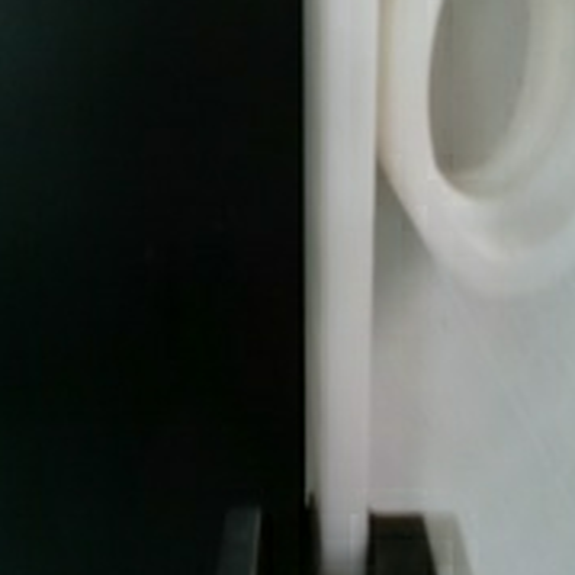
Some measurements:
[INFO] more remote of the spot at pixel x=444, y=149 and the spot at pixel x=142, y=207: the spot at pixel x=444, y=149
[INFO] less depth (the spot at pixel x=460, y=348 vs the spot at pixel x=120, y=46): the spot at pixel x=120, y=46
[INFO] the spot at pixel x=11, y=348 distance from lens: 3.7 in
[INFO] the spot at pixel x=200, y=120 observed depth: 3.5 in
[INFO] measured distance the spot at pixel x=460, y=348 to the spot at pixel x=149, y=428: 2.8 in
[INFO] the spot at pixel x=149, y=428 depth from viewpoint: 3.9 in
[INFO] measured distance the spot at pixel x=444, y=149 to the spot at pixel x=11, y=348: 3.5 in
